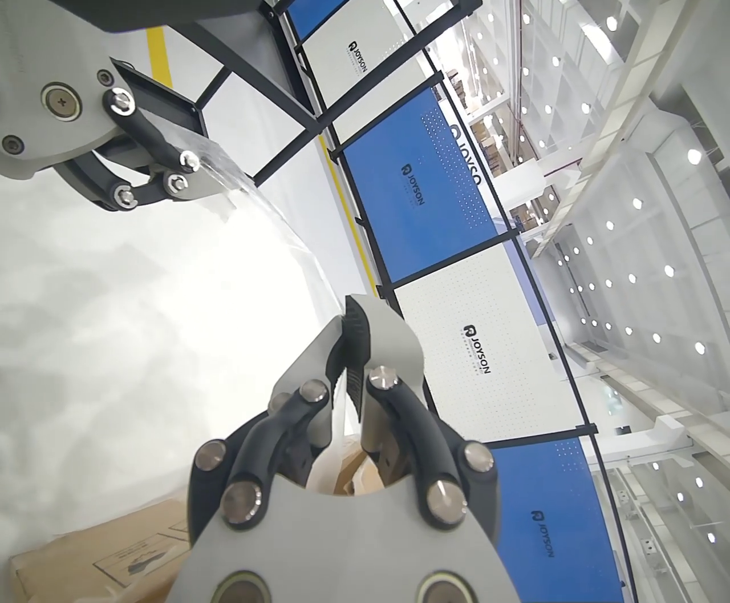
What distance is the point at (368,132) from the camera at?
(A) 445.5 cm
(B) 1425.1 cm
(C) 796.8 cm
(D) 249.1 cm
D

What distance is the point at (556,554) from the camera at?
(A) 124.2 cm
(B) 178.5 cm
B

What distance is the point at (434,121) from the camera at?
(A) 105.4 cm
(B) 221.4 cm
B

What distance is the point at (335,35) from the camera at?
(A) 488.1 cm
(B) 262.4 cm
B

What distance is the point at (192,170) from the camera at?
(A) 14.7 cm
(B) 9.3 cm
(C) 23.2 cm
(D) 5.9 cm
A

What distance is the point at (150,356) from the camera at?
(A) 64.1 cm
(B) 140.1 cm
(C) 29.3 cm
C

